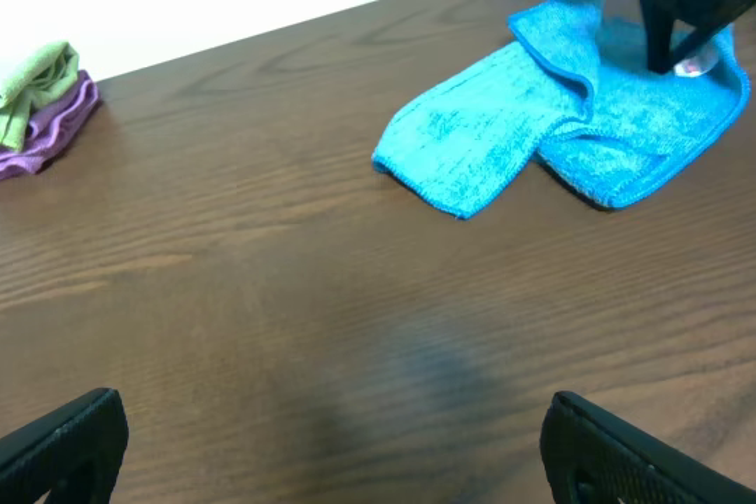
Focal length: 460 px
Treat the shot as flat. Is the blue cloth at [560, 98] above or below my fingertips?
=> above
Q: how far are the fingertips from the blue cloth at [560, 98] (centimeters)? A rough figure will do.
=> ~33 cm
